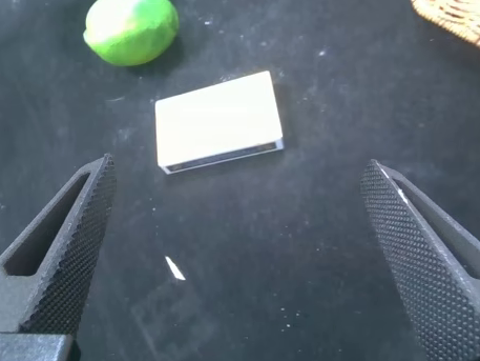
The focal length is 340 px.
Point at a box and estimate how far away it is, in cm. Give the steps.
Pixel: (218, 120)
Opposite edges: (156, 136), (278, 109)
Apparent span = √((278 − 156)² + (136 − 109)²) = 125 px
Physical span ≈ 9.9 cm
Depth = focal length × physical span ÷ apparent span = 340 × 9.9 ÷ 125 = 26.9 cm
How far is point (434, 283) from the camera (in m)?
0.09
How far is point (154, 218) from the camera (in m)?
0.27
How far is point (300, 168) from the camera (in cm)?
25.0
